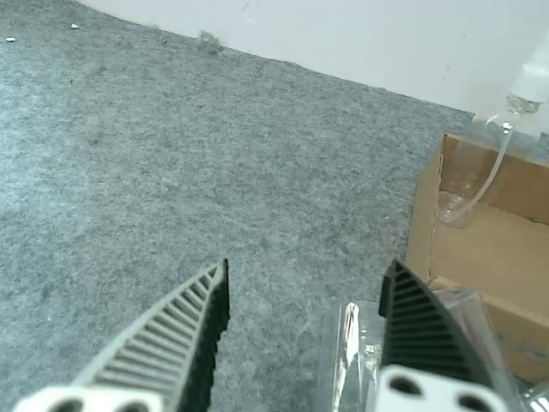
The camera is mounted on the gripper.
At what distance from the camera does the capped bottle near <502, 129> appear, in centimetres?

30 centimetres

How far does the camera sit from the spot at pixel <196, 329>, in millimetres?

96 millimetres

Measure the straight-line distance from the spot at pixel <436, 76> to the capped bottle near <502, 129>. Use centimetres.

23 centimetres

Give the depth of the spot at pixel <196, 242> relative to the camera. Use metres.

0.30 metres

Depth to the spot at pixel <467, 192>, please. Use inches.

14 inches

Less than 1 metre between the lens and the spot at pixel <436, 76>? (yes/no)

yes

